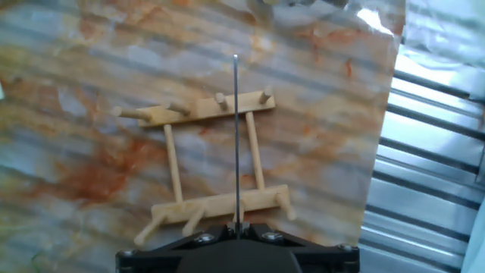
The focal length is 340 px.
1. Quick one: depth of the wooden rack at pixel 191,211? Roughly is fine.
~376 mm.
